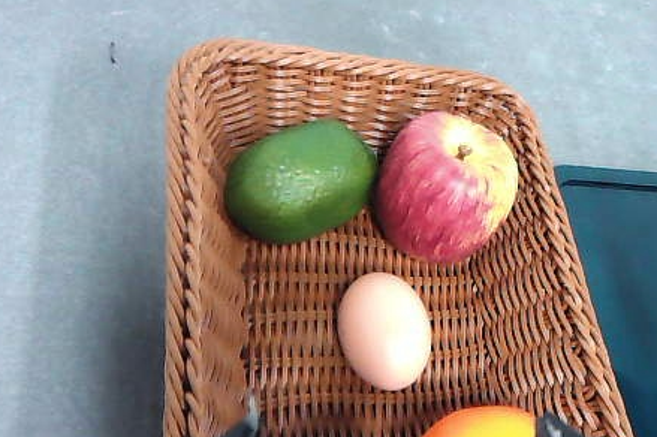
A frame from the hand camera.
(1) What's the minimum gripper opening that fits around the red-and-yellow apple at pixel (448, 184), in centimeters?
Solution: 6.8 centimeters
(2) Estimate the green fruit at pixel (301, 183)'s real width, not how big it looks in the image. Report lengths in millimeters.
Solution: 50 millimeters
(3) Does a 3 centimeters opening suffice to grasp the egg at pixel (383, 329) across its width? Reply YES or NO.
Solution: NO
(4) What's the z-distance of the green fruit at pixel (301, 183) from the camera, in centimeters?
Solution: 31.7 centimeters
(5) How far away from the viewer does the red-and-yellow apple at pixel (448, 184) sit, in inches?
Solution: 12.7 inches
